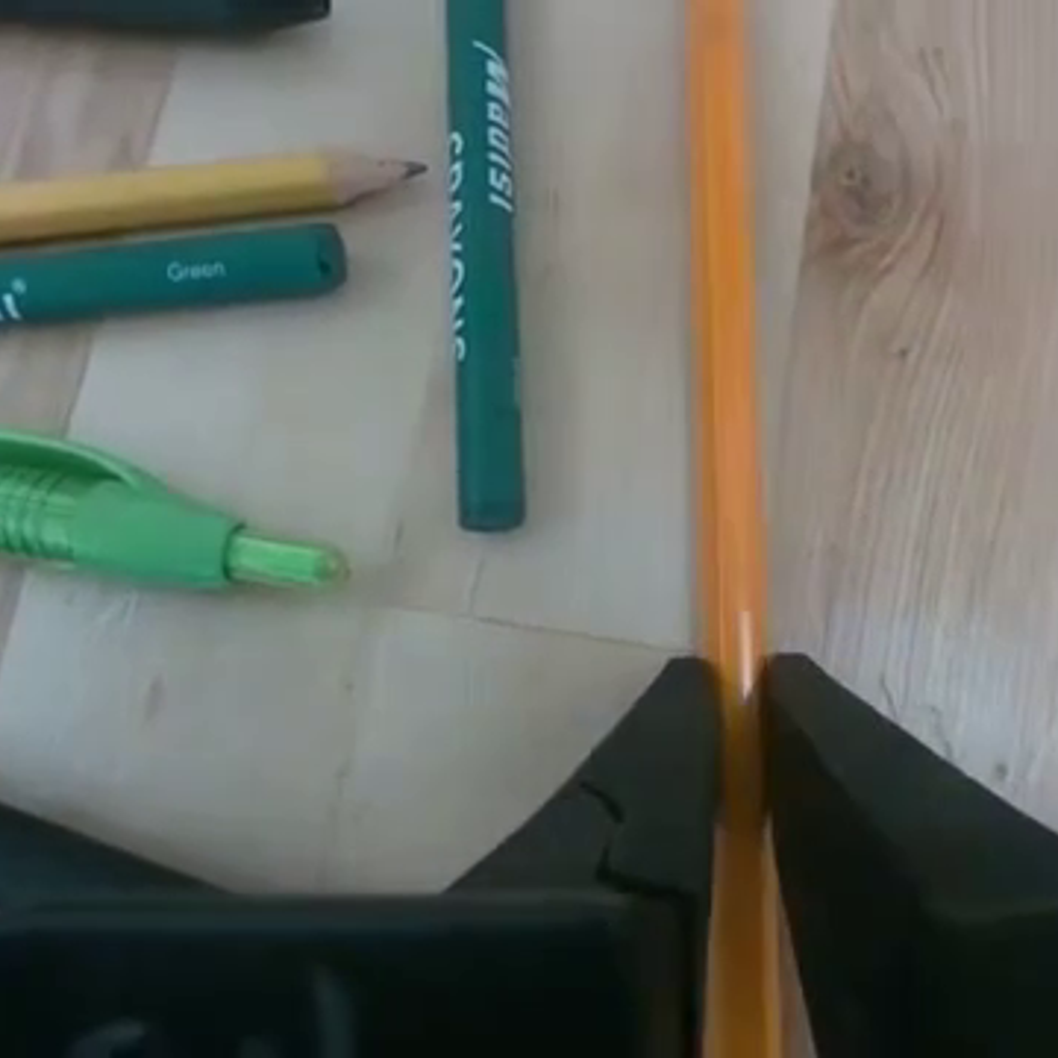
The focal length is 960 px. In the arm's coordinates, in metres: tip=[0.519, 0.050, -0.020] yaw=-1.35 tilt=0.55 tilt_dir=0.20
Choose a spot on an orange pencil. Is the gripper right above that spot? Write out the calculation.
Orange pencil: at (745, 927)
Where the gripper would land: (731, 696)
Offset right in the image ≈ 0.000 m
Offset up in the image ≈ -0.026 m
Image right, in the arm's axes = (cos(yaw), sin(yaw)) = (cos(-1.35), sin(-1.35)) = (0.219, -0.976)
Image up, in the arm's axes = (-sin(yaw), cos(yaw)) = (0.976, 0.219)
Move = offset right * image right + offset up * image up = 0.000 * (0.219, -0.976) + (-0.026) * (0.976, 0.219) = (-0.025, -0.006) m
Target = tip + move = (0.519, 0.050) + (-0.025, -0.006) = (0.494, 0.044) m
Distance to move = sqrt((-0.025)^2 + (-0.006)^2) = 0.026 m
Lined up (within 0.02 m)? 0.026 >= 0.02, so no
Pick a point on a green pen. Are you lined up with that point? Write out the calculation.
Green pen: at (13, 495)
Where the gripper would land: (731, 696)
Offset right in the image ≈ -0.082 m
Offset up in the image ≈ 0.022 m
Image right, in the arm's axes = (cos(yaw), sin(yaw)) = (cos(-1.35), sin(-1.35)) = (0.219, -0.976)
Image up, in the arm's axes = (-sin(yaw), cos(yaw)) = (0.976, 0.219)
Move = offset right * image right + offset up * image up = -0.082 * (0.219, -0.976) + 0.022 * (0.976, 0.219) = (0.004, 0.085) m
Target = tip + move = (0.519, 0.050) + (0.004, 0.085) = (0.523, 0.135) m
Distance to move = sqrt(0.004^2 + 0.085^2) = 0.085 m
Lined up (within 0.02 m)? 0.085 >= 0.02, so no
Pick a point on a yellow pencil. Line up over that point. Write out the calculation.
Yellow pencil: at (113, 204)
Where the gripper would land: (731, 696)
Offset right in the image ≈ -0.077 m
Offset up in the image ≈ 0.060 m
Image right, in the arm's axes = (cos(yaw), sin(yaw)) = (cos(-1.35), sin(-1.35)) = (0.219, -0.976)
Image up, in the arm's axes = (-sin(yaw), cos(yaw)) = (0.976, 0.219)
Move = offset right * image right + offset up * image up = -0.077 * (0.219, -0.976) + 0.060 * (0.976, 0.219) = (0.042, 0.088) m
Target = tip + move = (0.519, 0.050) + (0.042, 0.088) = (0.561, 0.138) m
Distance to move = sqrt(0.042^2 + 0.088^2) = 0.098 m
Lined up before moving (within 0.02 m)? 0.098 >= 0.02, so no
